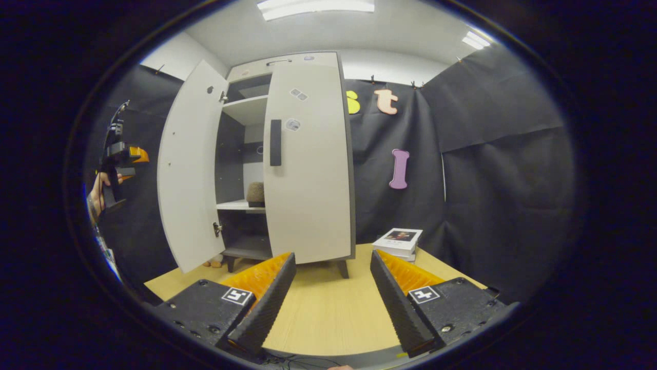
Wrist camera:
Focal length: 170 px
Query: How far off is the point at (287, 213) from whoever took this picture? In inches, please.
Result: around 17.2 inches
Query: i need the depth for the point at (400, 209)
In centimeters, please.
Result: around 101.8 centimeters
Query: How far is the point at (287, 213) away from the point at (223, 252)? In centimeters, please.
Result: around 34.9 centimeters
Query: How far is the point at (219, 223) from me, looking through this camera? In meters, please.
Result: around 0.508 meters
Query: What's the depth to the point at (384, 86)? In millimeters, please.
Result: around 1003 millimeters
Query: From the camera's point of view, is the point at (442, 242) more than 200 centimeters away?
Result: no
